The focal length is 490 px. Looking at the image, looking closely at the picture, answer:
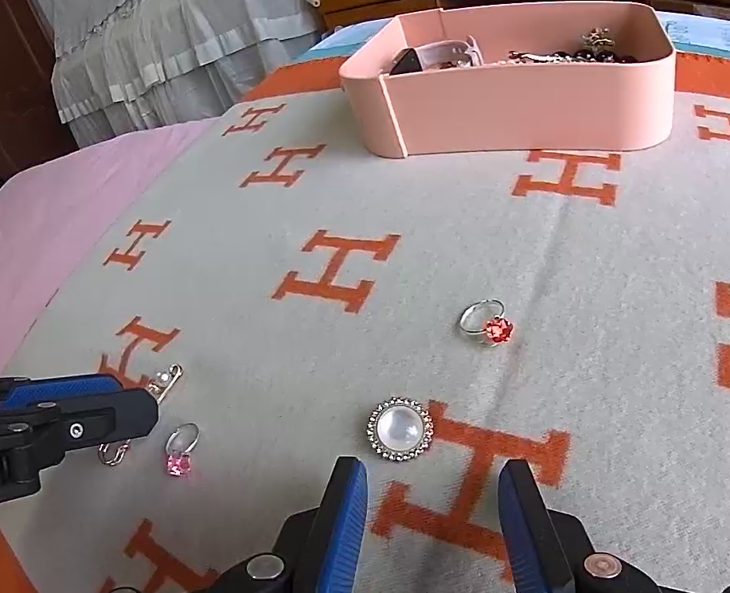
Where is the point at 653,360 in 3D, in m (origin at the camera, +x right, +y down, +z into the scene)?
(0.088, 0.018, 0.129)

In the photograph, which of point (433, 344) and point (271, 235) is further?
point (271, 235)

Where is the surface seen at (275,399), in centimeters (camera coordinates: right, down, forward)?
(-3.3, 3.6, 17.0)

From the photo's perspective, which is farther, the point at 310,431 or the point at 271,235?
the point at 271,235

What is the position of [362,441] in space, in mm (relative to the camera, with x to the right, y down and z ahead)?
(-1, 45, 146)

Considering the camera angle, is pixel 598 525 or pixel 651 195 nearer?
pixel 598 525

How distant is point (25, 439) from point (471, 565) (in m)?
0.13

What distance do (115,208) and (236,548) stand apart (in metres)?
0.75

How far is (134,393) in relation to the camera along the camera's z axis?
0.555 ft

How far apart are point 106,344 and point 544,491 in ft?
0.74

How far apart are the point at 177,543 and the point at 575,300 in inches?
6.30

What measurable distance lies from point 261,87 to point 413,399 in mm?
396

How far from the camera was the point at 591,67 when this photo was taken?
18.0 cm

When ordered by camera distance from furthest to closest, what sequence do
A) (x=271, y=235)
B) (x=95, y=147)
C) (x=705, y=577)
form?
(x=95, y=147)
(x=271, y=235)
(x=705, y=577)

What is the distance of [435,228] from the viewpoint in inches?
8.03

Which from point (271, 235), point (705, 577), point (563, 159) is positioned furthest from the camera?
point (271, 235)

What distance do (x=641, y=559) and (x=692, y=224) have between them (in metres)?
0.13

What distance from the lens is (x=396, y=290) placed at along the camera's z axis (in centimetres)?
18.7

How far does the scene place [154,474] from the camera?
0.543 ft

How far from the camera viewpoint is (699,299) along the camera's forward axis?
0.450ft

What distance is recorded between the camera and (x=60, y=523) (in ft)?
0.55

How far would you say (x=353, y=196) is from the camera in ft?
0.80

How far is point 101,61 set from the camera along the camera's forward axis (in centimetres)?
159.2
